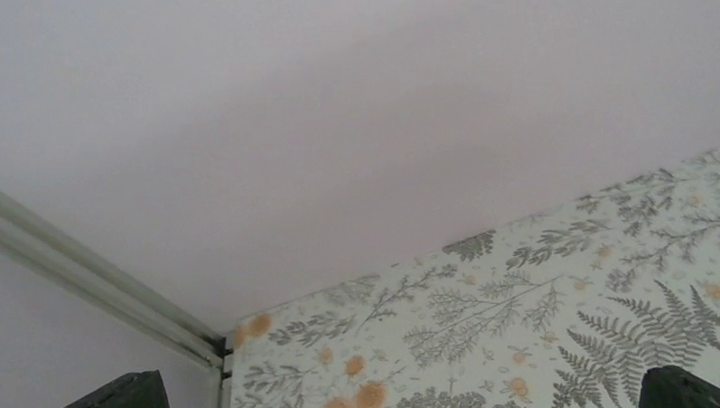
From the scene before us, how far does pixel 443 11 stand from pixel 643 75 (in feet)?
0.620

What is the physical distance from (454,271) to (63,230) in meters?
0.376

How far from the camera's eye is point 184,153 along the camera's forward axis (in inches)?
16.80

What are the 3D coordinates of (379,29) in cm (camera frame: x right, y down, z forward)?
(1.4, -12.4, 36.2)

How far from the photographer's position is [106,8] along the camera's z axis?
0.335 metres

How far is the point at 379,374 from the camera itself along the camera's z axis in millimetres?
492

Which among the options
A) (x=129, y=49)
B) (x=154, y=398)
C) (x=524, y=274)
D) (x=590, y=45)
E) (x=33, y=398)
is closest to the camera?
(x=154, y=398)

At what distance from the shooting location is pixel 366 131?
42.8 centimetres

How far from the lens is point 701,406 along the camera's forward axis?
0.233 ft

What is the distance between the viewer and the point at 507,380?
17.07 inches

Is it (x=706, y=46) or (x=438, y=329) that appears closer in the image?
(x=706, y=46)

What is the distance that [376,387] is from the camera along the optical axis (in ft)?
1.592

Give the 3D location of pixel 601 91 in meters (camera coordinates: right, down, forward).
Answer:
(0.205, -0.095, 0.419)

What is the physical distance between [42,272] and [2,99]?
0.541ft

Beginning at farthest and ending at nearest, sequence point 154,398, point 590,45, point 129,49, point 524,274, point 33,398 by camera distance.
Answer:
point 524,274 > point 33,398 > point 590,45 > point 129,49 > point 154,398

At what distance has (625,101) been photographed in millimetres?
428

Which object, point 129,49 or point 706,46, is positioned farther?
point 706,46

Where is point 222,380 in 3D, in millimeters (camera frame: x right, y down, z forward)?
(-160, 207, 598)

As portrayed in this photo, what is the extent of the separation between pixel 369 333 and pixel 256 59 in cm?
29.7

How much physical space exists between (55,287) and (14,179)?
0.106 meters

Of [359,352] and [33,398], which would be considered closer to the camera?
[33,398]

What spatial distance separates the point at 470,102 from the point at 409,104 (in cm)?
5.1

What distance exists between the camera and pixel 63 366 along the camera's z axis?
1.487 ft
